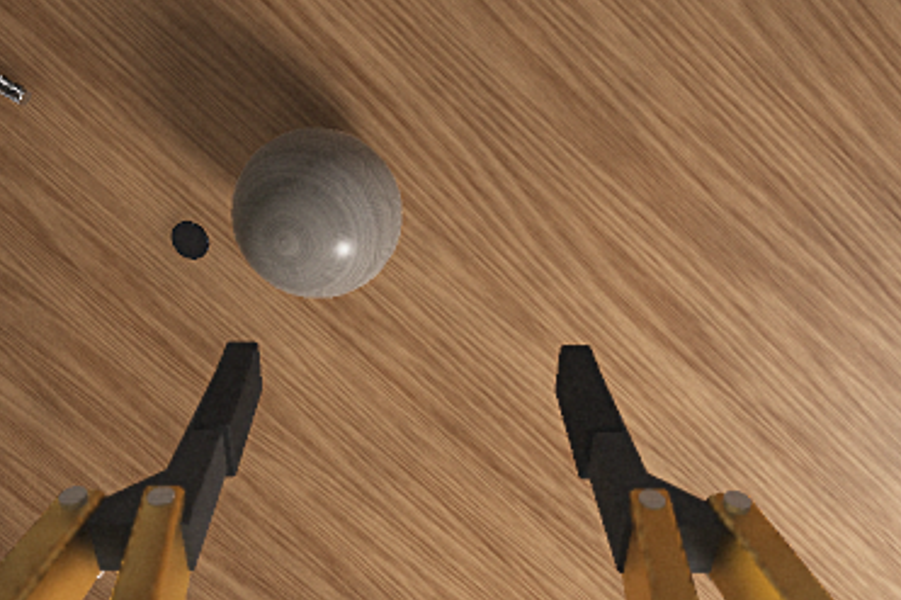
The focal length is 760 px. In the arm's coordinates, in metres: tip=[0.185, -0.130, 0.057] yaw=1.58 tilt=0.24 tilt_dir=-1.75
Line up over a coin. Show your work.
Coin: pixel (190, 239)
Going straight down, the gripper lands at: (494, 189)
Offset right in the picture ≈ -0.140 m
Offset up in the picture ≈ -0.036 m
Picture right, in the arm's axes = (cos(yaw), sin(yaw)) = (cos(1.58), sin(1.58)) = (-0.009, 1.000)
Picture up, in the arm's axes = (-sin(yaw), cos(yaw)) = (-1.000, -0.009)
Move = offset right * picture right + offset up * picture up = -0.140 * (-0.009, 1.000) + (-0.036) * (-1.000, -0.009) = (0.037, -0.140) m
Target = tip + move = (0.185, -0.130) + (0.037, -0.140) = (0.222, -0.270) m
Length of the move = sqrt(0.037^2 + (-0.140)^2) = 0.145 m
Lined up to begin with (within 0.02 m)? 0.145 >= 0.02, so no
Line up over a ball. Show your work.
Ball: pixel (316, 212)
Going straight down, the gripper lands at: (494, 189)
Offset right in the picture ≈ -0.054 m
Offset up in the picture ≈ 0.005 m, after correcting for the viewing angle (in raw pixels, the point is below the landing spot)
Picture right, in the arm's axes = (cos(yaw), sin(yaw)) = (cos(1.58), sin(1.58)) = (-0.009, 1.000)
Picture up, in the arm's axes = (-sin(yaw), cos(yaw)) = (-1.000, -0.009)
Move = offset right * picture right + offset up * picture up = -0.054 * (-0.009, 1.000) + 0.005 * (-1.000, -0.009) = (-0.005, -0.054) m
Target = tip + move = (0.185, -0.130) + (-0.005, -0.054) = (0.180, -0.184) m
Length of the move = sqrt((-0.005)^2 + (-0.054)^2) = 0.054 m
Lined up to begin with (within 0.02 m)? 0.054 >= 0.02, so no
